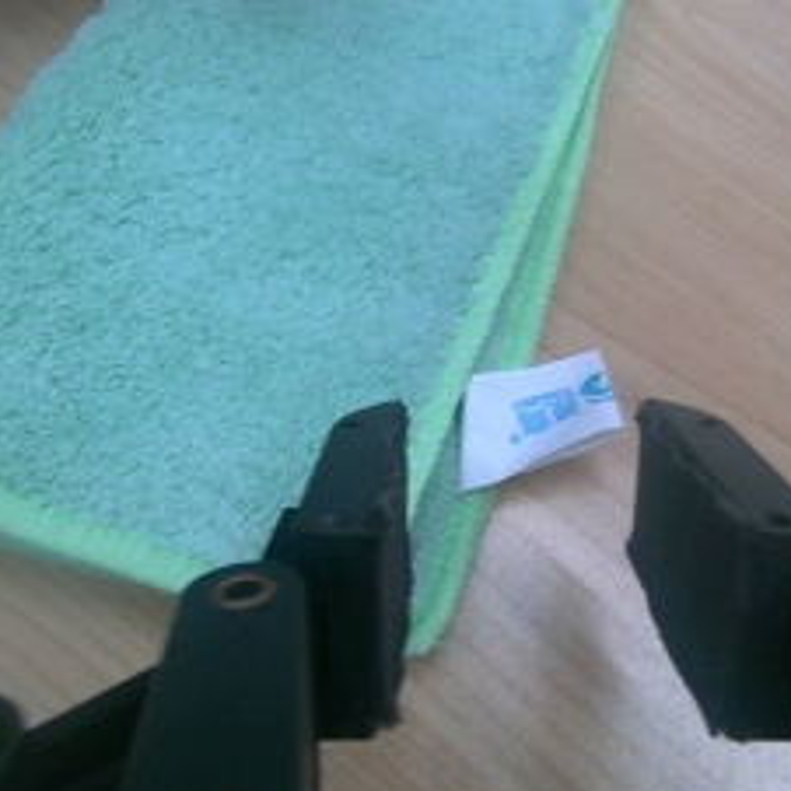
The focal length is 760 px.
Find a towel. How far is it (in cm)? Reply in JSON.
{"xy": [232, 253], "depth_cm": 16.5}
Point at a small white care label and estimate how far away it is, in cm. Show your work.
Pixel: (544, 414)
Endpoints: (462, 436), (610, 392)
Apparent span = √((610 - 462)² + (436 - 392)²) = 154 px
True span ≈ 3.0 cm
Depth = focal length × true span / apparent span = 760 × 3.0 / 154 = 14.8 cm
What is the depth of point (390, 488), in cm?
8.3
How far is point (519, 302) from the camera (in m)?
0.165
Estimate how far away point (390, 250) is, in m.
0.169
